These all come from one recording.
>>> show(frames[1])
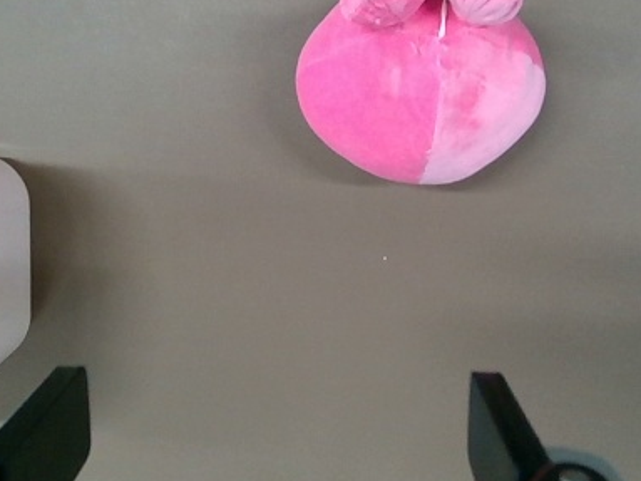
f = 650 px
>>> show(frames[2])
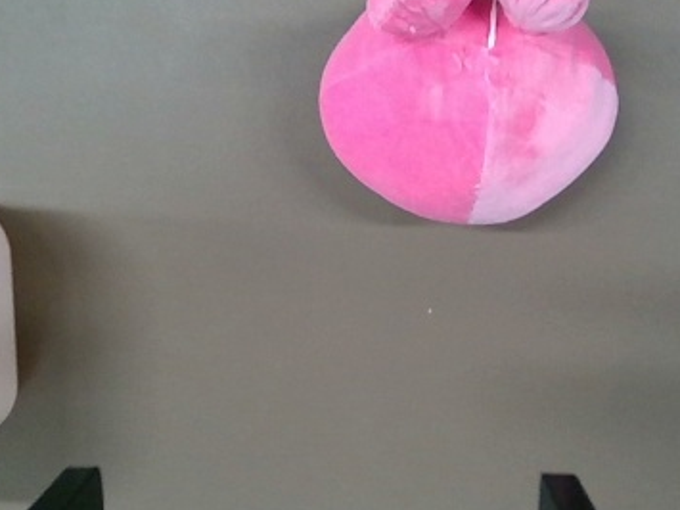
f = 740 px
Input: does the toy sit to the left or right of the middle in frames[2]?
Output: Right.
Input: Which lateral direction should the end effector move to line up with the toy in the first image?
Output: Right.
